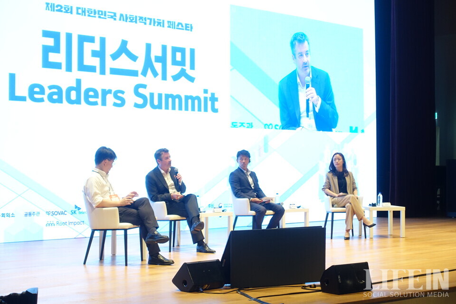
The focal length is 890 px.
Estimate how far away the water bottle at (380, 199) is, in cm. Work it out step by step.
Endpoints: (379, 191), (379, 206)
True span ≈ 22.1 cm
Span in the image = 206 - 191 = 15 px
Distance = focal length × true span / span in the image = 890 × 22.1 / 15 = 1311.3 cm
